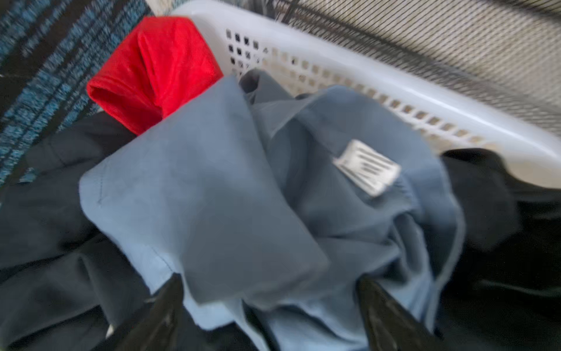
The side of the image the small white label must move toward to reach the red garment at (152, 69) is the left.
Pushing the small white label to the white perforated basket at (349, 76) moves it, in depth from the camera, farther
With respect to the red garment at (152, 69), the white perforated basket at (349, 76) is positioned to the right in the frame.
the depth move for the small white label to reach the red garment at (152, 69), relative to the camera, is farther
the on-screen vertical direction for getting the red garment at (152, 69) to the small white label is down
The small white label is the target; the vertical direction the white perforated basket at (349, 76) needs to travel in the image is down.
